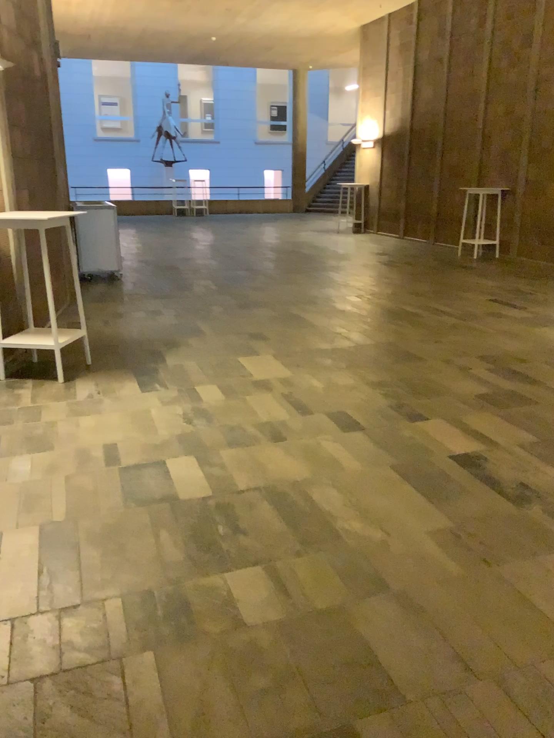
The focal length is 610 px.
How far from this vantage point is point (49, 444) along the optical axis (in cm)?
345

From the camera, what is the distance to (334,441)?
3504 mm

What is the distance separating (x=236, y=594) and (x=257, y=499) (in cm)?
68

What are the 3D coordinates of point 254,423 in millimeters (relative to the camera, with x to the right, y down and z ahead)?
(-133, 383, 3729)

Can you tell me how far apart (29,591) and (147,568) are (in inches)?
16.9

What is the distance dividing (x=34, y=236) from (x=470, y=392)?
11.1 feet

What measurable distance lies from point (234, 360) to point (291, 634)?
2.97m

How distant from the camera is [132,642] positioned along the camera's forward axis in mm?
2008

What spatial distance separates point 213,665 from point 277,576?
1.57ft

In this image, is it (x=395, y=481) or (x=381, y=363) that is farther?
(x=381, y=363)

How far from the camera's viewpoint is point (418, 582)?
7.58 feet

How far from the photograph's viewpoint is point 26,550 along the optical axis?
2.48m

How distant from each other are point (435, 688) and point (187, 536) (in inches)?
45.7

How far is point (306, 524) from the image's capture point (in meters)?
2.68

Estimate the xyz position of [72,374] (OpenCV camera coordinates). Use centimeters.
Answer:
(-152, 10, 455)

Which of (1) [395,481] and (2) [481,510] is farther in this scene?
(1) [395,481]

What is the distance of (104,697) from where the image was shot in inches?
70.9

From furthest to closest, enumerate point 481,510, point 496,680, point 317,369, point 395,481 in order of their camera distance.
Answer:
point 317,369, point 395,481, point 481,510, point 496,680

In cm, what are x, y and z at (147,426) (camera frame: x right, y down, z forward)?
(-77, 40, 368)

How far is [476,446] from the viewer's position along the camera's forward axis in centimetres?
345

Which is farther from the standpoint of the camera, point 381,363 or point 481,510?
point 381,363

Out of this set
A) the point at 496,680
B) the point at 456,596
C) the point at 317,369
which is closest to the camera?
the point at 496,680

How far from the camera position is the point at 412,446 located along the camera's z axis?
11.3 feet
